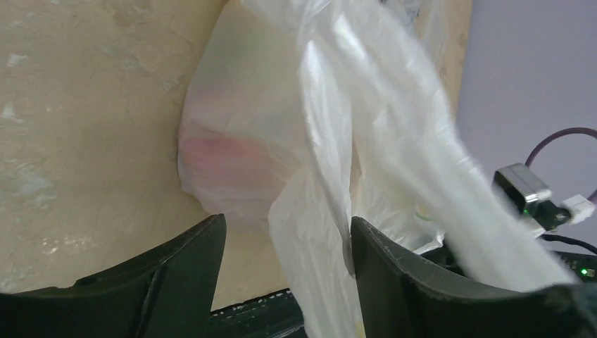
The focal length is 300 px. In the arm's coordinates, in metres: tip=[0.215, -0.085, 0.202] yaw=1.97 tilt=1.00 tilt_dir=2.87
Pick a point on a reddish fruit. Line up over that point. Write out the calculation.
Reddish fruit: pixel (215, 151)
Going straight down, the gripper lands at: (149, 178)
Gap right in the image: about 0.040 m
Gap up in the image: about 0.027 m
Image right, in the arm's axes = (cos(yaw), sin(yaw)) = (cos(1.97), sin(1.97)) = (-0.389, 0.921)
Image up, in the arm's axes = (-sin(yaw), cos(yaw)) = (-0.921, -0.389)
Move = gap right * image right + gap up * image up = 0.040 * (-0.389, 0.921) + 0.027 * (-0.921, -0.389) = (-0.040, 0.026) m
New position = tip + move = (0.215, -0.085) + (-0.040, 0.026) = (0.175, -0.059) m
Length of the move = sqrt((-0.040)^2 + 0.026^2) = 0.048 m
Lined up before moving (within 0.02 m)? 0.048 >= 0.02, so no
